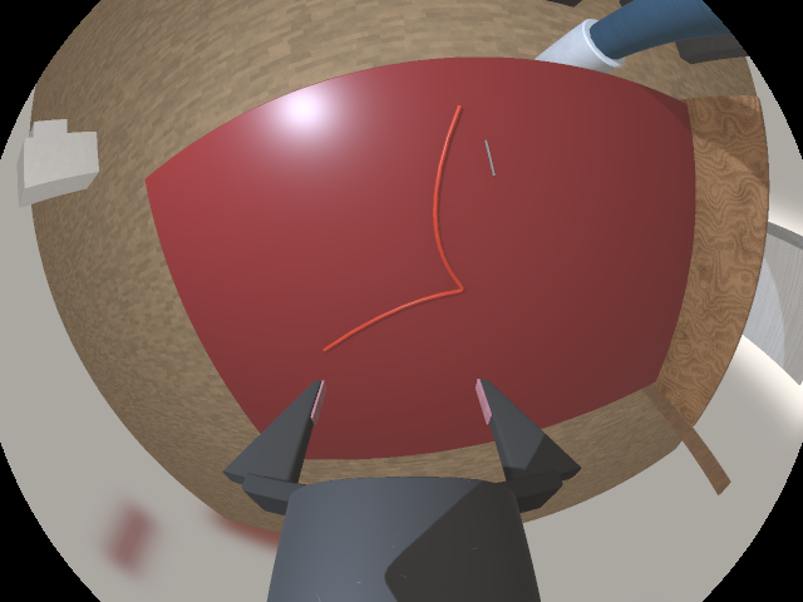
[request] The spot at (579, 202) within 20 in of the fingers' ends? Yes or no?
[reply] Yes
[request] Would you say the spot at (373, 103) is left or right of the gripper?
[reply] left
[request] How far vertically does the spot at (373, 103) sit from the gripper's forward line, in the gripper's own frame, in inches?
[reply] 6.9 up
[request] Is the spot at (599, 286) leftwards compared to the claw? Yes or no?
[reply] No
[request] Along the gripper's pointing direction, how far is the fingertip plane from the spot at (599, 286), in inches?
[reply] 9.8
[request] Forward distance along the gripper's pointing direction, fingertips to the spot at (373, 103), in inches?
[reply] 10.1
